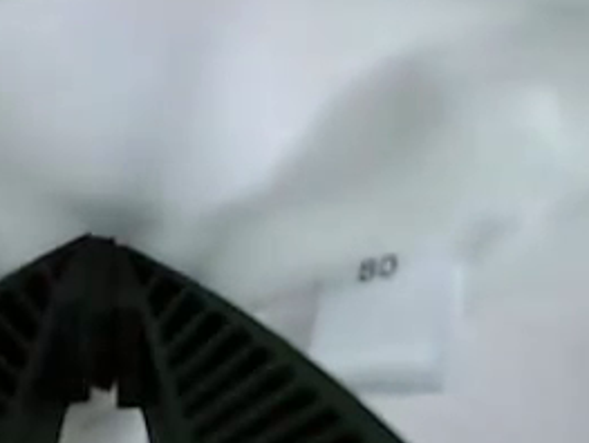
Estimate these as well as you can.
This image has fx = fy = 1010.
Query: The spot at [462, 95] — depth in m? Leave out the unit.
Result: 0.123
Query: Which is nearer to the camera, would you say: the spot at [357, 321] or the spot at [19, 370]?
Result: spot at [19, 370]
Query: Estimate how far the spot at [554, 48] lies from the spot at [462, 95] in the physical scene. Give it in m. Leave out the unit.
Result: 0.011
Query: What's the distance between the spot at [19, 370] and the spot at [16, 101] in m? Leave out the unit.
Result: 0.033
Query: What is the depth value of the spot at [554, 48] in m? Leave out the unit.
Result: 0.120
